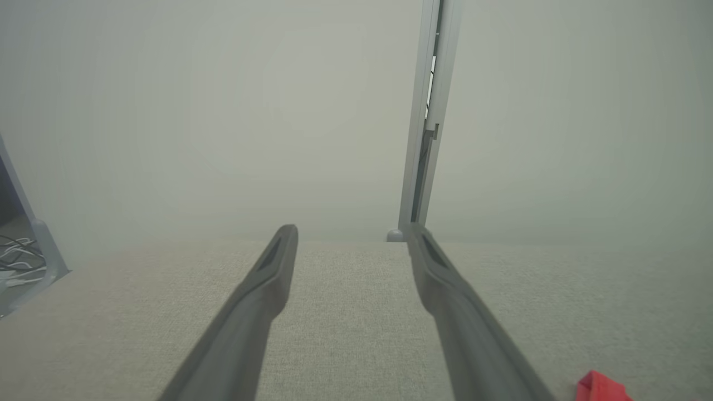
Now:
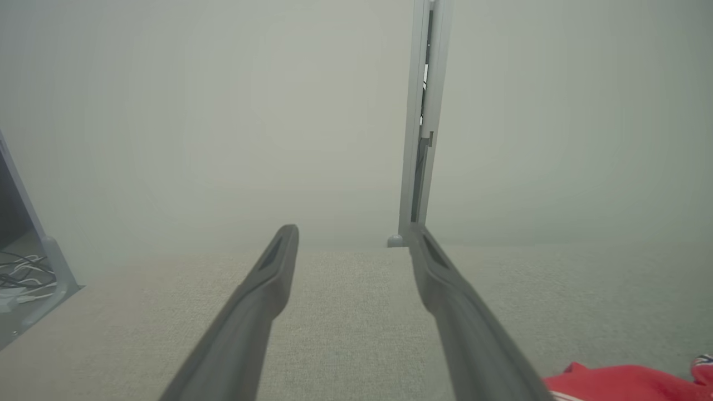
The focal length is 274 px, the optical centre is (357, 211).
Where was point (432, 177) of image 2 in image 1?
[435, 172]
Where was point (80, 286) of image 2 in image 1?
[68, 271]
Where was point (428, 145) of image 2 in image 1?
[432, 137]
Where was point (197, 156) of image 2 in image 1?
[192, 141]
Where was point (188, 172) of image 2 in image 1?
[183, 157]
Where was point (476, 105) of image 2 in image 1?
[484, 98]
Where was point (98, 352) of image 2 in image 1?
[76, 343]
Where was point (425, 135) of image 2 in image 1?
[430, 127]
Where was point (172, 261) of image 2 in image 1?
[161, 249]
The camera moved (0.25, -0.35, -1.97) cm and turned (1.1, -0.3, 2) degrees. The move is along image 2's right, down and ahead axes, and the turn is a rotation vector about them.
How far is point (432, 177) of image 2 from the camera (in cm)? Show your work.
Match in image 1: (435, 172)
Lens distortion: small
Corrected for the turn = (435, 172) rotated by (-1.1, 0.3, -2) degrees = (435, 175)
Parallax in x = 435 - 432 = 3 px, too small to triangulate
Depth: about 67.0 cm
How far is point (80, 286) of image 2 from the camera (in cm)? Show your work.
Match in image 1: (68, 271)
Lens distortion: too large to triangulate
Depth: about 75.9 cm
